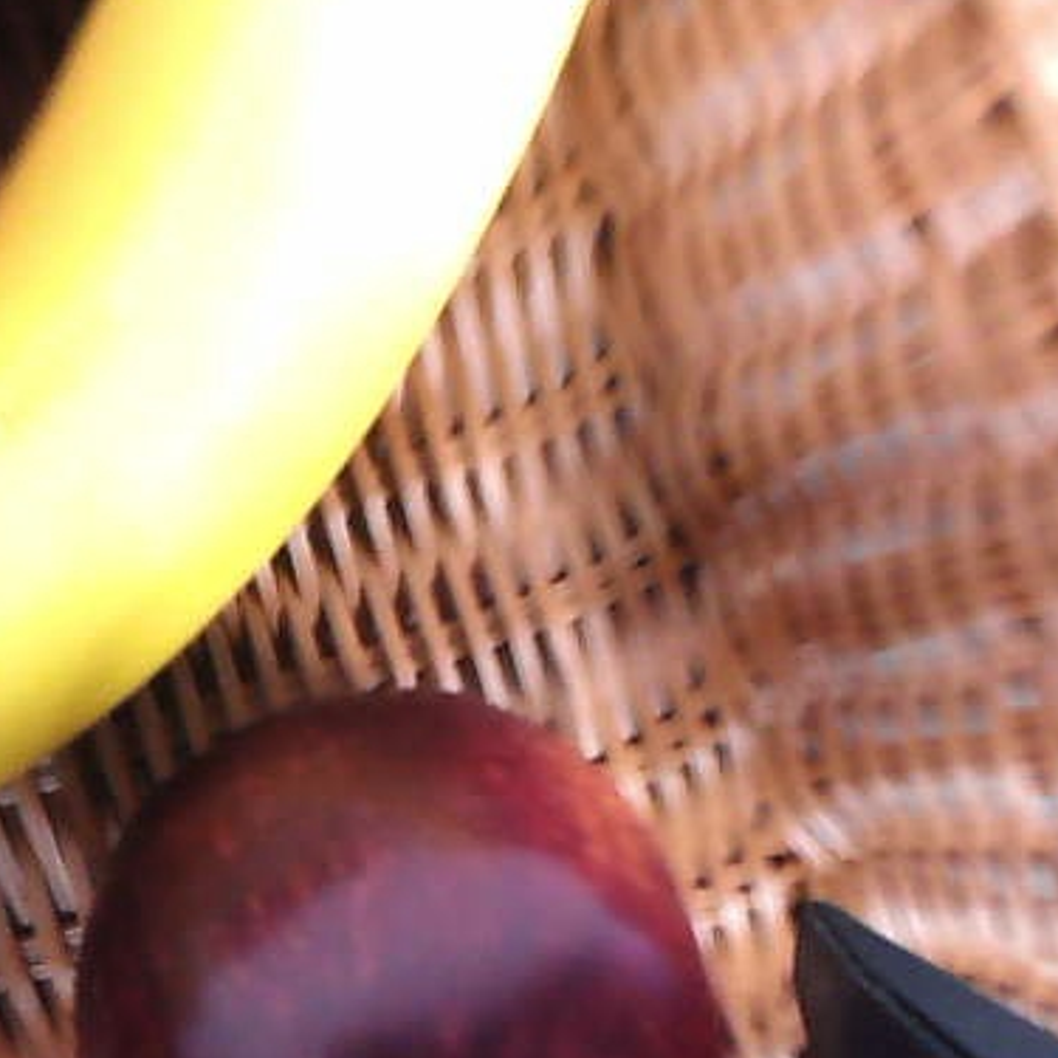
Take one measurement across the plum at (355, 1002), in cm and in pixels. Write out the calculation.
True size ≈ 6.1 cm
Endpoints: (77, 1002), (718, 1002)
Size in the image = 718 − 77 = 641 px
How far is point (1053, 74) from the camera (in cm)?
11.4
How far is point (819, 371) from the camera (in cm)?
14.0
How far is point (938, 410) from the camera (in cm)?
13.0
